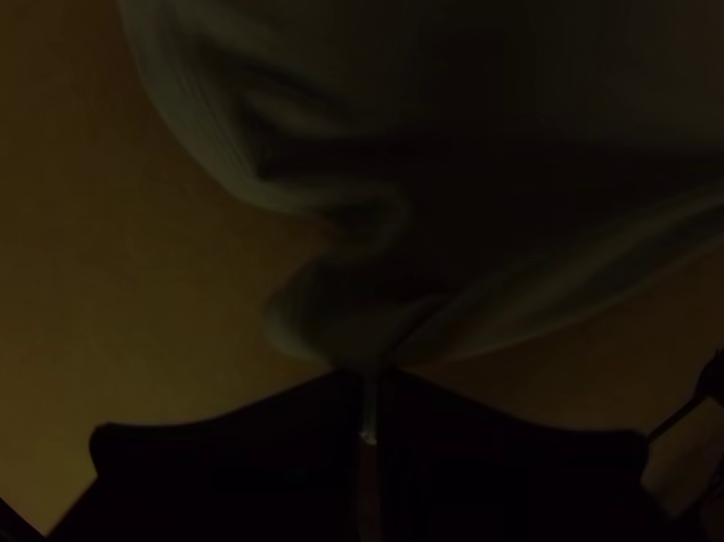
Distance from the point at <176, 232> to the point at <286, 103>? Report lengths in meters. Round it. about 0.06 meters
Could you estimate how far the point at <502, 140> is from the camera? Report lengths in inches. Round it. about 5 inches
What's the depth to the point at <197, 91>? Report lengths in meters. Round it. about 0.10 meters
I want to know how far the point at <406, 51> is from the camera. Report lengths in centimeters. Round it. about 11 centimeters
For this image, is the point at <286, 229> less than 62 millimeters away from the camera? no
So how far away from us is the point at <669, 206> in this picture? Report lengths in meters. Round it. about 0.15 meters
